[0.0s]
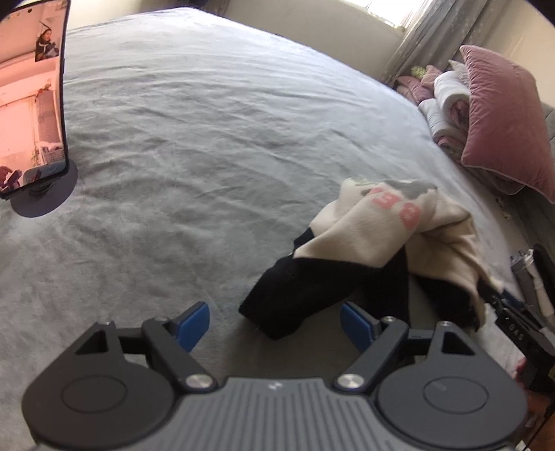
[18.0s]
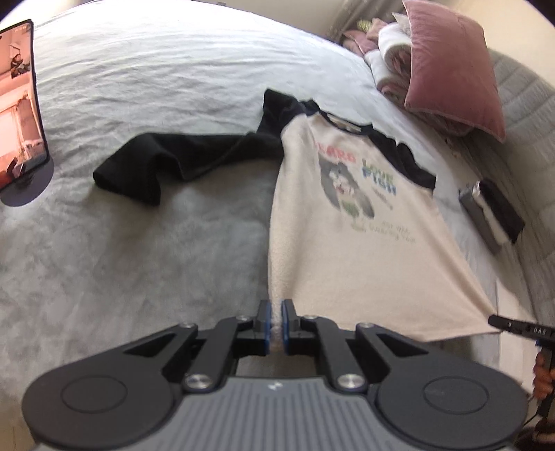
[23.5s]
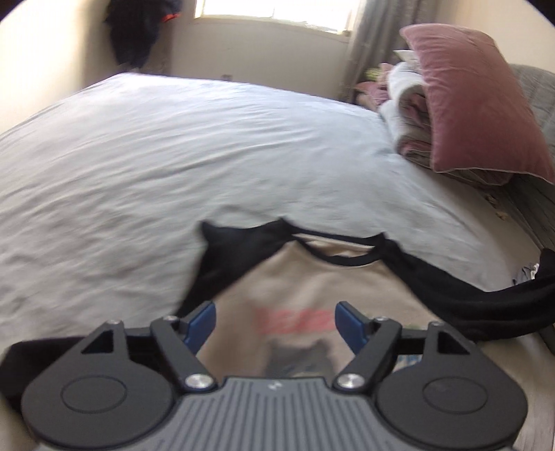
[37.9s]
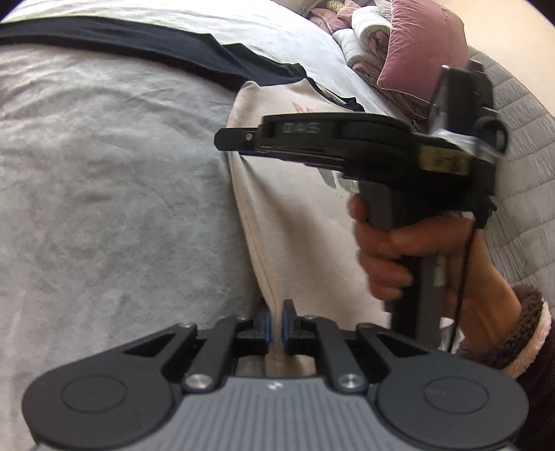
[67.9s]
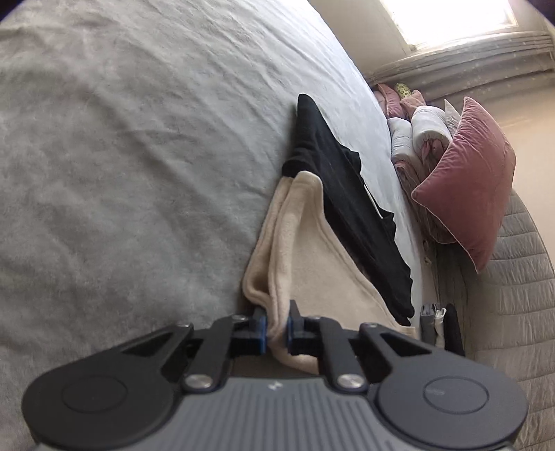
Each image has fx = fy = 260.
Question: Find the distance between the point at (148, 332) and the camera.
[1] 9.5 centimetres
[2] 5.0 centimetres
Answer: [1]

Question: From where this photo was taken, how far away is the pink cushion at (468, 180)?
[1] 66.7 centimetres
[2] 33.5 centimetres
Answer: [1]

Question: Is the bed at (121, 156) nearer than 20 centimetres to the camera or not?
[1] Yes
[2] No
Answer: [1]

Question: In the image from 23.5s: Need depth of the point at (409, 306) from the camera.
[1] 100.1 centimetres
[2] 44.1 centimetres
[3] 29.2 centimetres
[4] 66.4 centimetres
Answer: [3]

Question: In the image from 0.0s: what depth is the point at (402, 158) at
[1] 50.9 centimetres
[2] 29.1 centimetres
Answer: [1]

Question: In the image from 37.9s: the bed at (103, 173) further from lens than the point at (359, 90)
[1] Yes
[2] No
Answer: [2]

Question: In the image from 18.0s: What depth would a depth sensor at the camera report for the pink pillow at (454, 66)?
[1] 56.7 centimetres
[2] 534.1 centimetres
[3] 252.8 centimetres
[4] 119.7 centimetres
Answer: [1]

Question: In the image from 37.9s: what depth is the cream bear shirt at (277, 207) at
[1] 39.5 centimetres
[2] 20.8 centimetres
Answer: [2]

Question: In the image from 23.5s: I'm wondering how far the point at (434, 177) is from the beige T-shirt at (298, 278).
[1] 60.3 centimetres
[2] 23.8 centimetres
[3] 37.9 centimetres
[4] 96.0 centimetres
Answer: [1]

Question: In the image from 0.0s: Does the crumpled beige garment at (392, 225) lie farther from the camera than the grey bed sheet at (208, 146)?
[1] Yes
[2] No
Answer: [2]

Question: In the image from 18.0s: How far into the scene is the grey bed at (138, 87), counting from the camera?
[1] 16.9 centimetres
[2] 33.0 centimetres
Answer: [2]

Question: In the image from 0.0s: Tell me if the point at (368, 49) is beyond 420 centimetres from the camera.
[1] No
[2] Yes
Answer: [1]

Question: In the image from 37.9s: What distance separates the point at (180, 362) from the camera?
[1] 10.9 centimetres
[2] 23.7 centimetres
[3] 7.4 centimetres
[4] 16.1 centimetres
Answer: [3]

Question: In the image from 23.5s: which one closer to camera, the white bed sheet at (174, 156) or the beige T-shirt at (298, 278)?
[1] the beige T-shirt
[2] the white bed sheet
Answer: [1]

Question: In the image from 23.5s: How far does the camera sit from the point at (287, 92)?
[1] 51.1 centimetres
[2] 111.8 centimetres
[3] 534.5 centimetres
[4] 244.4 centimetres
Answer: [2]

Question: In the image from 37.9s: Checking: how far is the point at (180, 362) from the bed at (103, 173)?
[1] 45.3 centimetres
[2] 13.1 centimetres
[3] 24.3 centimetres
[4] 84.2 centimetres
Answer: [2]

